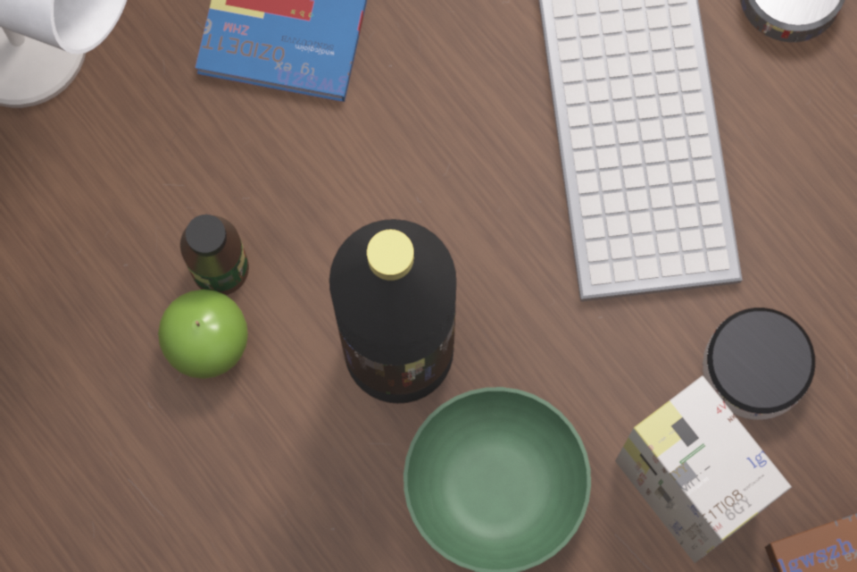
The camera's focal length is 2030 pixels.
(1) Report the depth value at the spot at 750,323. In m, please. No need to be exact.
Solution: The distance between the camera and the spot at 750,323 comes out to 1.6m.
(2) Report the depth value at the bottle located at 395,309. In m, please. No need to be exact.
Solution: The distance between the camera and the bottle located at 395,309 comes out to 1.4m.
(3) Report the depth value at the bowl located at 497,480. In m, please. No need to be exact.
Solution: The distance between the camera and the bowl located at 497,480 comes out to 1.6m.
(4) Report the depth value at the can located at 760,363. In m, please. No need to be exact.
Solution: The distance between the camera and the can located at 760,363 comes out to 1.6m.
(5) Report the depth value at the spot at 752,466. In m, please. No need to be exact.
Solution: The distance between the camera and the spot at 752,466 comes out to 1.4m.
(6) Report the depth value at the spot at 418,437. In m, please. No need to be exact.
Solution: The distance between the camera and the spot at 418,437 comes out to 1.6m.
(7) At what distance from the camera does the spot at 852,62 appear, in m? No need to be exact.
Solution: Along the camera's viewing axis, the spot at 852,62 is 1.7m out.
(8) how far the bowl located at 497,480 from the can located at 760,363
In m, please. No need to be exact.
Solution: Between the bowl located at 497,480 and the can located at 760,363, the distance is 0.2m.
